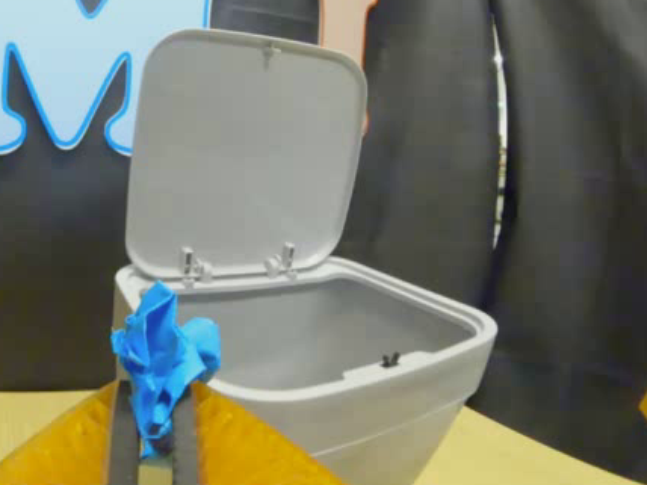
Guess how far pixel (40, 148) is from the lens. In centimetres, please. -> Depth: 49.7 cm.
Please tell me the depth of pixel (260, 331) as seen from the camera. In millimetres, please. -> Looks like 427 mm.
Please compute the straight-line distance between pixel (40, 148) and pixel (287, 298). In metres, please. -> I get 0.363 m.
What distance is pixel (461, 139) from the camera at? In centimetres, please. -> 99.9 cm or so.
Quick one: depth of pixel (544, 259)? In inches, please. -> It's 36.8 in away.
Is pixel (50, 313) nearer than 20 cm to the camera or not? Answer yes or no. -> no
